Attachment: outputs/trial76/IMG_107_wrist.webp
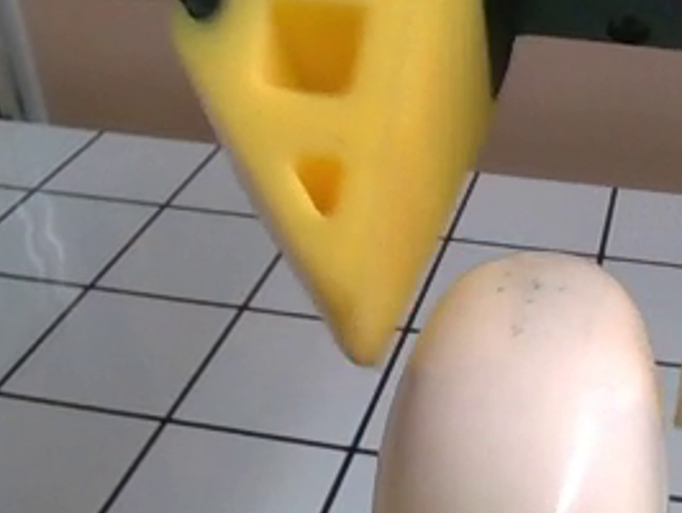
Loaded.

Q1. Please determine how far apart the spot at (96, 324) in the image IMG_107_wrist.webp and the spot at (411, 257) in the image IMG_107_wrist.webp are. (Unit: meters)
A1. 0.521

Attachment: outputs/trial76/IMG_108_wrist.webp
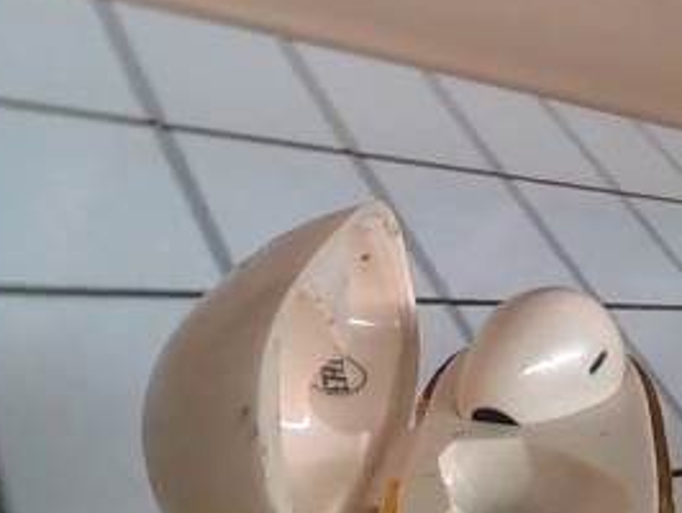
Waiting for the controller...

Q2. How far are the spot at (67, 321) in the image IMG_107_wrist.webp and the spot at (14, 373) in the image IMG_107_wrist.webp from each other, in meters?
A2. 0.050

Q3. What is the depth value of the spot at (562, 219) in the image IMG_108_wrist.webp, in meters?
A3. 0.546

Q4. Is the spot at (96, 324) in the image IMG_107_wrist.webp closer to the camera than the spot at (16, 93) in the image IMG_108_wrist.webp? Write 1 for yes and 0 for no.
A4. 0

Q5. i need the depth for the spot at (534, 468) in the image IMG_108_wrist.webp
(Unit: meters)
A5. 0.082

